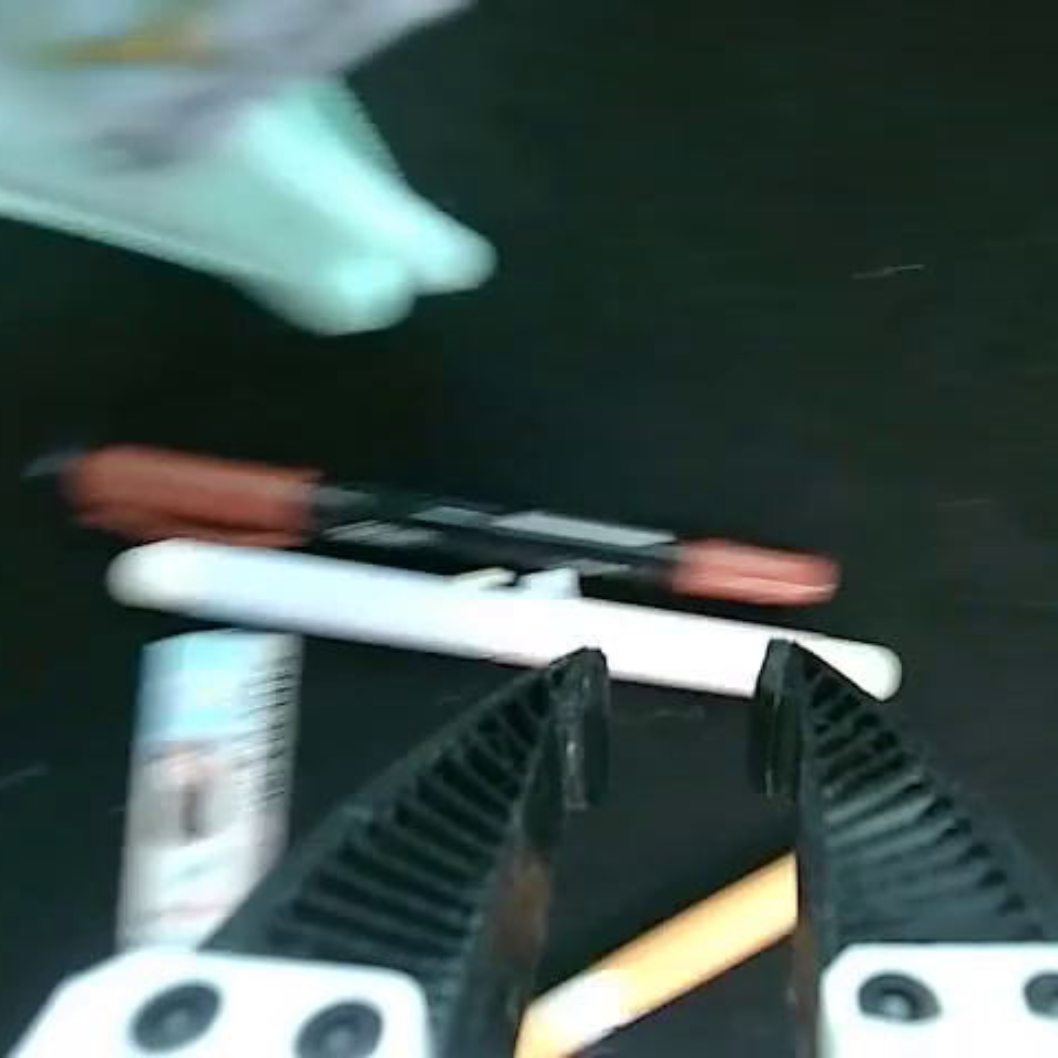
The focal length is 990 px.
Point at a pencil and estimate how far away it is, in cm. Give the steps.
Position in the image: (655, 970)
Edge pixels: (643, 935), (678, 997)
Size in the image = sqrt((678 - 643)**2 + (997 - 935)**2) = 71 px
Real size ~ 1.3 cm
Distance = focal length * real size / size in the image = 990 * 1.3 / 71 = 18.1 cm
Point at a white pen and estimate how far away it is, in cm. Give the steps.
Position in the image: (503, 624)
Edge pixels: (112, 562), (900, 676)
Size in the image = sqrt((900 - 112)**2 + (676 - 562)**2) = 796 px
Real size ~ 15.9 cm
Distance = focal length * real size / size in the image = 990 * 15.9 / 796 = 19.8 cm
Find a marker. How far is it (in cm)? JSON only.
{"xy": [437, 527], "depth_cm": 19.5}
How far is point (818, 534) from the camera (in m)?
0.207
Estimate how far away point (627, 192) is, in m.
0.214
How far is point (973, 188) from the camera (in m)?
0.218
